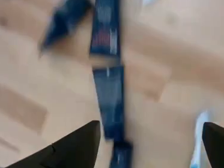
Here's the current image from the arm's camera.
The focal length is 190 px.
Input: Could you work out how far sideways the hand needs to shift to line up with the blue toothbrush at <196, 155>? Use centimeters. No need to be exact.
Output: 7 centimeters to the right.
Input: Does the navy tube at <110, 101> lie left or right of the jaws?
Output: Left.
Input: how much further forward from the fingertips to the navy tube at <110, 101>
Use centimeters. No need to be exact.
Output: 14 centimeters.
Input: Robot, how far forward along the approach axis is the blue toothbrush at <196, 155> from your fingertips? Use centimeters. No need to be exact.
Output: 12 centimeters.
